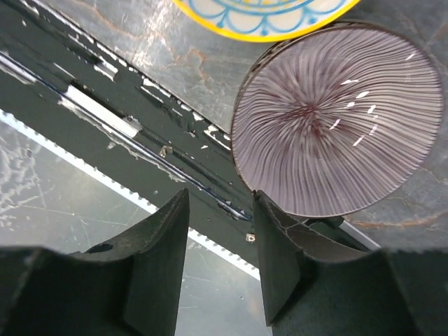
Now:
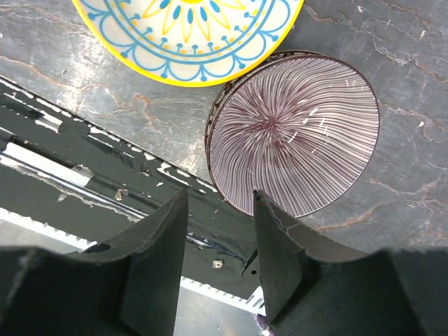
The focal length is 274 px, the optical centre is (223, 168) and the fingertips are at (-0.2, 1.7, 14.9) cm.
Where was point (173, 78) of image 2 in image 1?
[230, 29]
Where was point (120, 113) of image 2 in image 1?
[174, 67]
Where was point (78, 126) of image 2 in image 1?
[133, 76]
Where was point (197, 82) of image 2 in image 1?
[256, 36]
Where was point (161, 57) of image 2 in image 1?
[220, 3]
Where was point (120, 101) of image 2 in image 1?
[175, 54]
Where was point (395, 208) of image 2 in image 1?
out of view
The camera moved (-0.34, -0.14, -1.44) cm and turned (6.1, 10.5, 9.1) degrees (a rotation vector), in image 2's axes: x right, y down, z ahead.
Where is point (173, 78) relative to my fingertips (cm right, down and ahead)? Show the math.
Match in image 1: (230, 29)
Lens distortion: small
With the camera's turn undone = (230, 29) rotated by (-6.1, -10.5, -9.1) degrees = (161, 66)
Shift in x = 161 - 173 = -12 px
Pixels from centre = 161 - 223 = -62 px
Depth = (focal length * move right - pixels from centre * move ahead) / shift = (274 * (-0.34) - (-62) * (-1.44)) / (-12) = (-93.16 - 89.28) / (-12) = -182.44 / (-12) = 15.2 cm
Right of the camera = (x - centre x) * depth / focal length = (173 - 223) * 15.2 / 274 = -2.8 cm
Down from the camera = (y - centre y) * depth / focal length = (78 - 168) * 15.2 / 274 = -5.0 cm
From the fingertips = (right, down, depth) - fingertips = (-2.8, -5.0, 15.2) - (-0.2, 1.7, 14.9) = (-2.6, -6.7, 0.3) cm
Between the fingers? no
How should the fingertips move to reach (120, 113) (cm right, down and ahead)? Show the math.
Match in image 1: (174, 67)
Lens distortion: small
With the camera's turn undone = (174, 67) rotated by (-6.1, -10.5, -9.1) degrees = (109, 107)
Shift in x = 109 - 120 = -11 px
Pixels from centre = 109 - 223 = -114 px
Depth = (focal length * move right - pixels from centre * move ahead) / shift = (274 * (-0.34) - (-114) * (-1.44)) / (-11) = (-93.16 - 164.16) / (-11) = -257.32 / (-11) = 23.4 cm
Right of the camera = (x - centre x) * depth / focal length = (120 - 223) * 23.4 / 274 = -8.8 cm
Down from the camera = (y - centre y) * depth / focal length = (113 - 168) * 23.4 / 274 = -4.7 cm
From the fingertips = (right, down, depth) - fingertips = (-8.8, -4.7, 23.4) - (-0.2, 1.7, 14.9) = (-8.6, -6.4, 8.5) cm
Between the fingers? no
